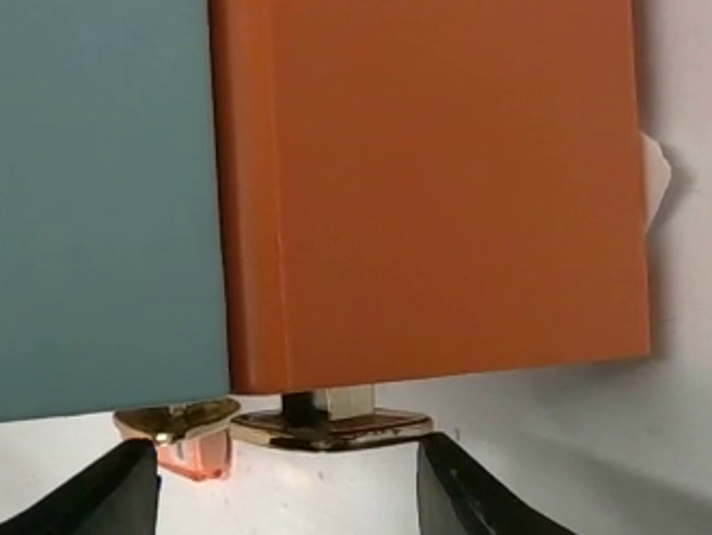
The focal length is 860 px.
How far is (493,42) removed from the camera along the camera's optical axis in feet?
0.39

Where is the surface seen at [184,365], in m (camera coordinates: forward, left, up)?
(0.093, 0.019, -0.011)

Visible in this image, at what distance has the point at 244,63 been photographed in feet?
0.33

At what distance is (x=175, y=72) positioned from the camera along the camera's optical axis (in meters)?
0.10

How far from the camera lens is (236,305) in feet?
0.32

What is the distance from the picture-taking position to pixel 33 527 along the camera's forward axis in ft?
0.32

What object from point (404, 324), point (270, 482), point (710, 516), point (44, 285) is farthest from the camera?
point (270, 482)

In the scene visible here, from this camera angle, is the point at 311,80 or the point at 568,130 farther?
the point at 568,130

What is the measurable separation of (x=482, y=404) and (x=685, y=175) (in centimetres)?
6.3

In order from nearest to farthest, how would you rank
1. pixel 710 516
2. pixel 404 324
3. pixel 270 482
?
pixel 404 324 → pixel 710 516 → pixel 270 482

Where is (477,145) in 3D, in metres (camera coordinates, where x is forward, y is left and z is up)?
(0.118, -0.016, 0.016)

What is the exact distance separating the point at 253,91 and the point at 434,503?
0.06 m

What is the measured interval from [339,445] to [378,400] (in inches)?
2.98

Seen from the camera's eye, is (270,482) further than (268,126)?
Yes

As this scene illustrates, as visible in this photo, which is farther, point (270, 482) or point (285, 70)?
point (270, 482)

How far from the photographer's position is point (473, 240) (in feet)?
0.38

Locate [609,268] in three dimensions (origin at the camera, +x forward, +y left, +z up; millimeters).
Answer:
(131, -38, 0)

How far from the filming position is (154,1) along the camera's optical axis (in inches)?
3.74

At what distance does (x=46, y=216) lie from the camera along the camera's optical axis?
86 mm

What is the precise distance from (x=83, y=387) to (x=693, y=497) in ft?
0.32

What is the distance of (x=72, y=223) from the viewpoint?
88mm

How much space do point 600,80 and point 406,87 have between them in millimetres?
37
